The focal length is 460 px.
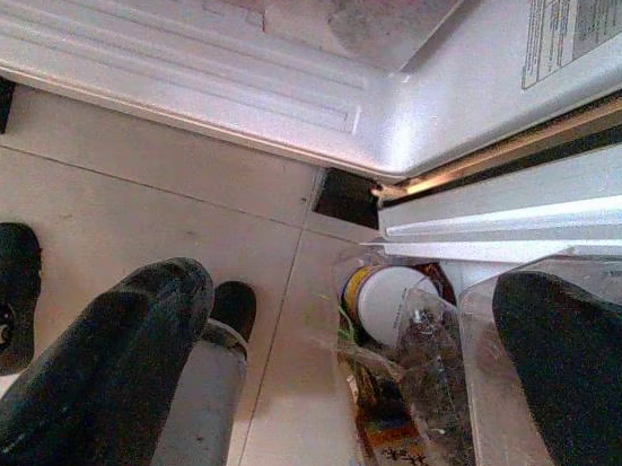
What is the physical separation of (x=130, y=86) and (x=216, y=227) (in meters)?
0.22

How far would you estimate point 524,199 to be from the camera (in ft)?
0.72

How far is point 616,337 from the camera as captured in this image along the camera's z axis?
70mm

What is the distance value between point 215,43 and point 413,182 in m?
0.25

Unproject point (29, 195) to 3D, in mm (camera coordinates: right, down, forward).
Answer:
(-373, -49, 603)

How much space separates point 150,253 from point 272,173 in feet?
0.65

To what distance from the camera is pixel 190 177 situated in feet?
2.04

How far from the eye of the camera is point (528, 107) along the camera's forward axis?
252 millimetres

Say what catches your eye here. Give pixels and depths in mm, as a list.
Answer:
- tiled floor [119,194]: 615 mm

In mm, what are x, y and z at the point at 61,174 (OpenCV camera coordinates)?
(-332, -78, 607)

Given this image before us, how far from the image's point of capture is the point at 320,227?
0.66 metres

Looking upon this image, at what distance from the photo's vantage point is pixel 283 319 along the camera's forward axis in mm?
659

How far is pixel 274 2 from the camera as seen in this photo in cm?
43.4

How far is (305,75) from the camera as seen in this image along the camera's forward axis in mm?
495

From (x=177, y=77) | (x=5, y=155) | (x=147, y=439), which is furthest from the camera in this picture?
(x=5, y=155)

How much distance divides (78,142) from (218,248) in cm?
23.2

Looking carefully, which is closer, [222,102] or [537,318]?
[537,318]

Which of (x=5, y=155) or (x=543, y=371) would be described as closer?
(x=543, y=371)
